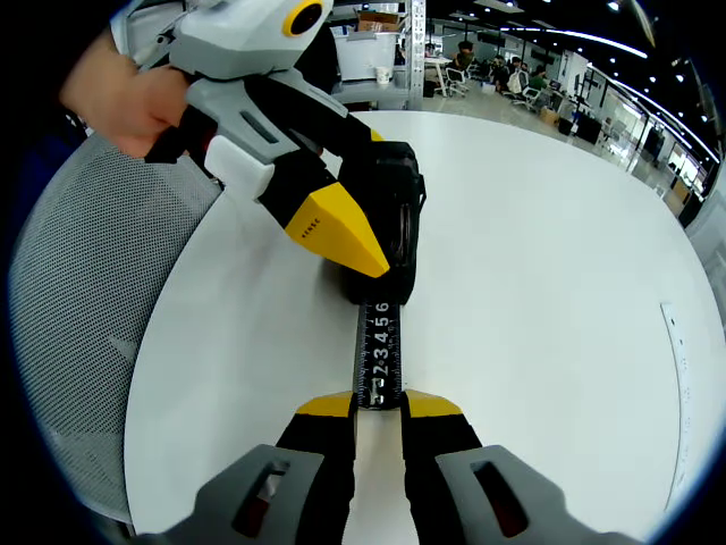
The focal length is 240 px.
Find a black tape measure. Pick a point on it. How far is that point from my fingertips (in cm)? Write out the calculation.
Where the fingertips would meet: at (379, 388), depth ≈ 12.5 cm
Black tape measure: at (379, 383), depth ≈ 11.5 cm
Ahead = object depth − fingertip depth = 11.5 − 12.5 = -1.0 cm
Right of the fingertips ≈ 0.0 cm
Down from the fingertips ≈ -0.8 cm
Straight-line distance = √(ahead² + right² + down²) = √((-1.0)² + 0.0² + (-0.8)²) = 1.3 cm
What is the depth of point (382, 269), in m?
0.111
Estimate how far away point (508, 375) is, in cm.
12.5
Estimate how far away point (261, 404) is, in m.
0.122
